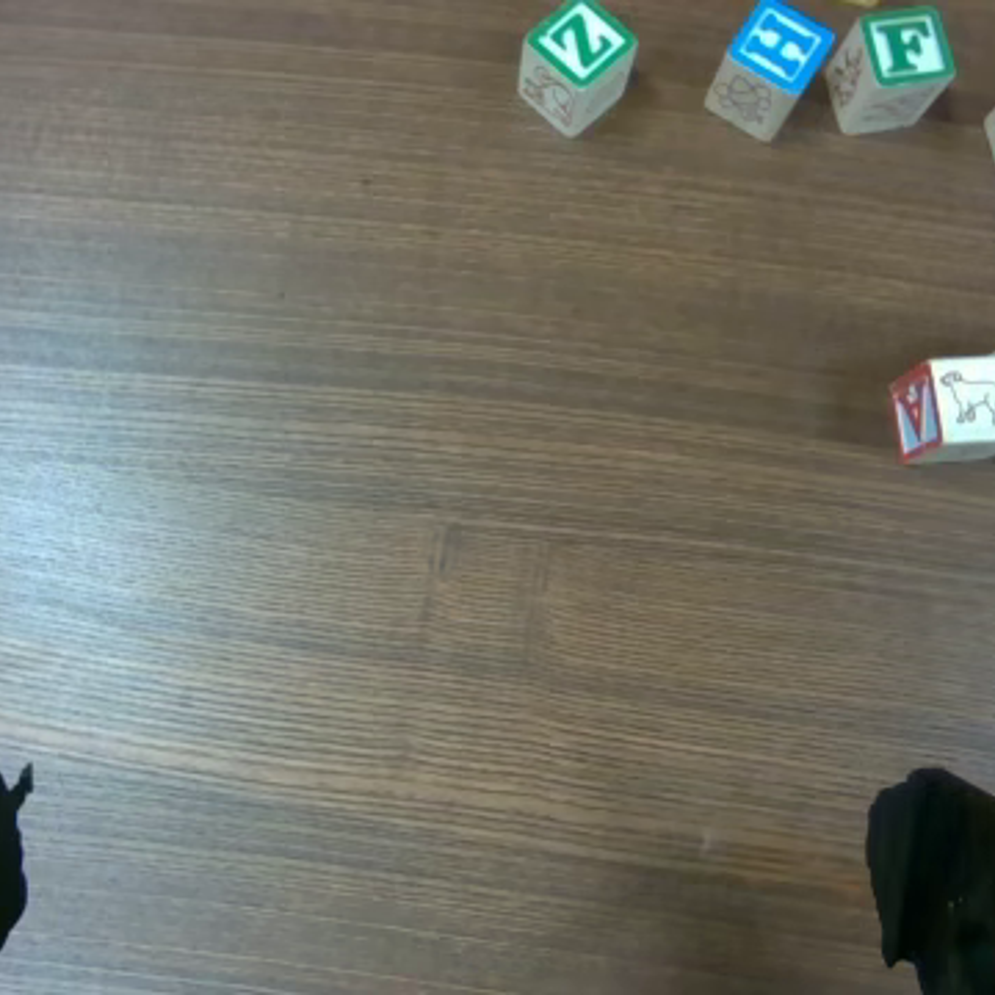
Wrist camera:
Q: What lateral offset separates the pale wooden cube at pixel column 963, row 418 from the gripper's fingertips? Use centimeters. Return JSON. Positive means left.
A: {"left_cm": -16.1}
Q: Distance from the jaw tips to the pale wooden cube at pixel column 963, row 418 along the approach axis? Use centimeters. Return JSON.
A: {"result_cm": 20.1}
